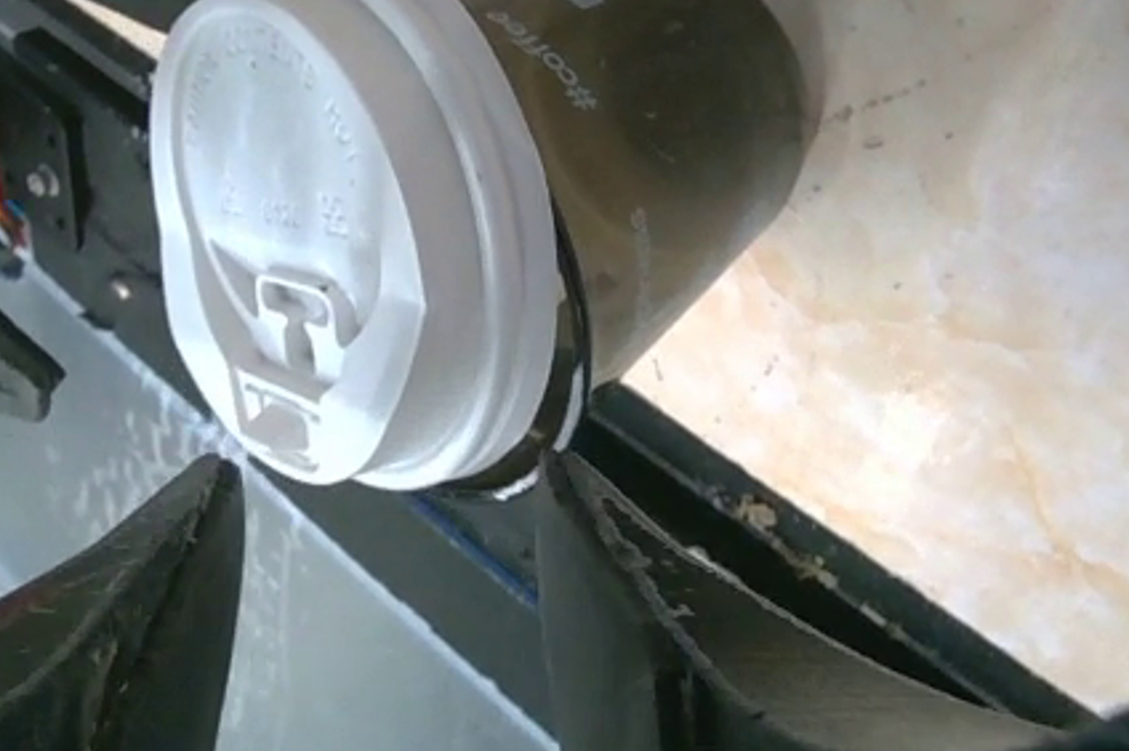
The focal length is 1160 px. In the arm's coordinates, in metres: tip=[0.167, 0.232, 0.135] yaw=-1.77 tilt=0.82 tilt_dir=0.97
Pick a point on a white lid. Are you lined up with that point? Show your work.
White lid: pixel (358, 254)
Where the gripper would land if lowered straight down: (489, 407)
Offset right in the picture ≈ -0.016 m
Offset up in the picture ≈ 0.022 m
Picture right, in the arm's axes = (cos(yaw), sin(yaw)) = (cos(-1.77), sin(-1.77)) = (-0.198, -0.980)
Picture up, in the arm's axes = (-sin(yaw), cos(yaw)) = (0.980, -0.198)
Move = offset right * picture right + offset up * picture up = -0.016 * (-0.198, -0.980) + 0.022 * (0.980, -0.198) = (0.025, 0.011) m
Goal = tip + move = (0.167, 0.232) + (0.025, 0.011) = (0.192, 0.243) m
Length of the move = sqrt(0.025^2 + 0.011^2) = 0.027 m
Lined up (within 0.02 m)? 0.027 >= 0.02, so no
